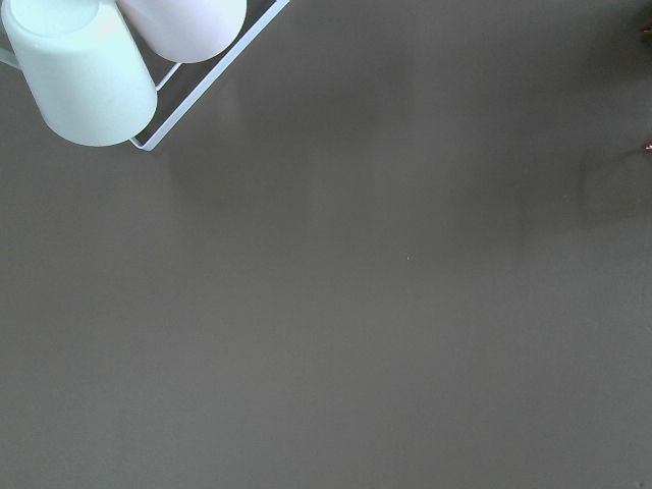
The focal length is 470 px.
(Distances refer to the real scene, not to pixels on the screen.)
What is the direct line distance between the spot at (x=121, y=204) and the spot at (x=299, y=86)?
Approximately 184 millimetres.
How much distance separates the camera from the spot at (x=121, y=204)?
Maybe 413 millimetres.
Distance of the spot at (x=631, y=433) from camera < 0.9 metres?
yes
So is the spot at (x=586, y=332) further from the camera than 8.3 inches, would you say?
yes
